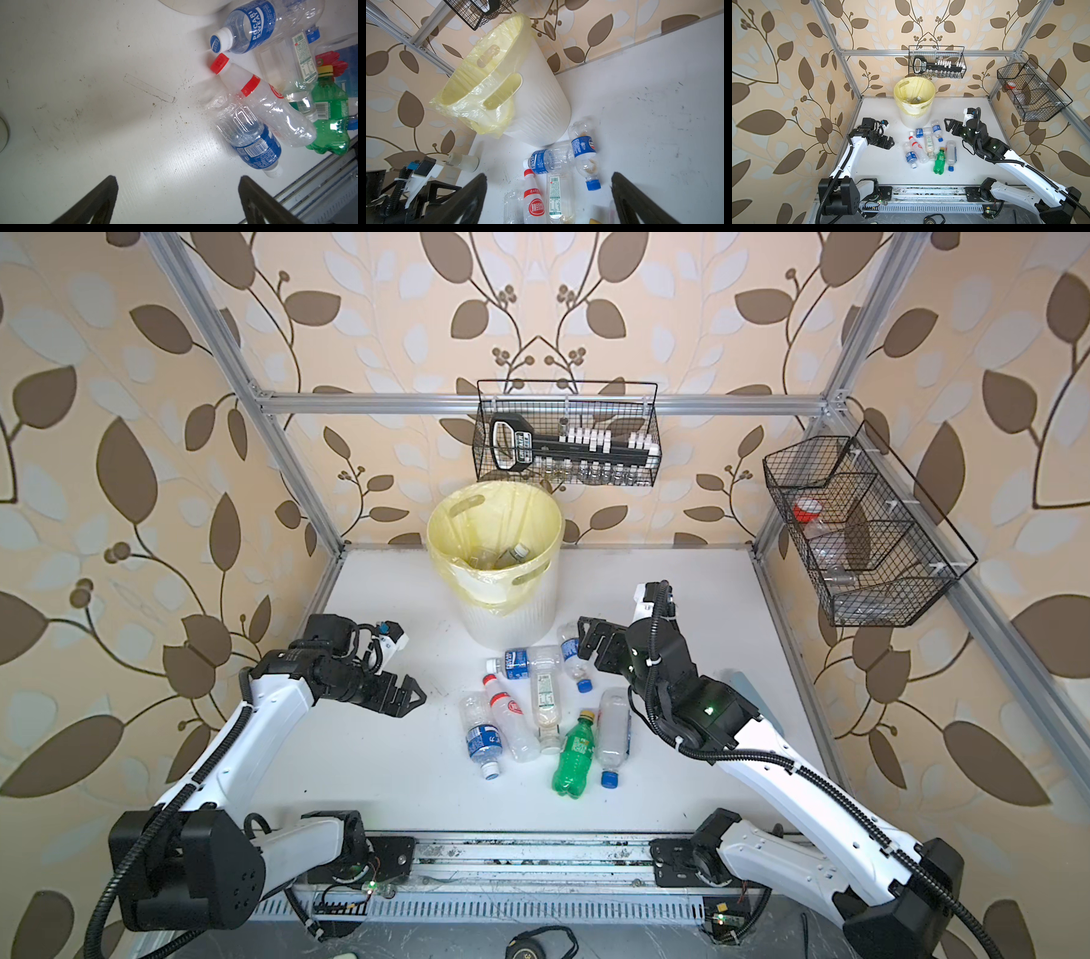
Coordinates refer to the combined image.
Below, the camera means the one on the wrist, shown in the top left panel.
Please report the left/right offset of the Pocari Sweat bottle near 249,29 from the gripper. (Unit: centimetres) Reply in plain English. In the left-right direction, the Pocari Sweat bottle near 249,29 is displaced from the claw by 10.1 cm to the right.
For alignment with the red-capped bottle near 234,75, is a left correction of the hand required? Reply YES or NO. NO
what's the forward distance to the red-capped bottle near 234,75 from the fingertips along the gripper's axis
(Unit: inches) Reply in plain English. The forward distance from the fingertips along the approach axis to the red-capped bottle near 234,75 is 5.6 in.
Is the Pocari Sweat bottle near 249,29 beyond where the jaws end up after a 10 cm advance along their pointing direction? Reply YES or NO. YES
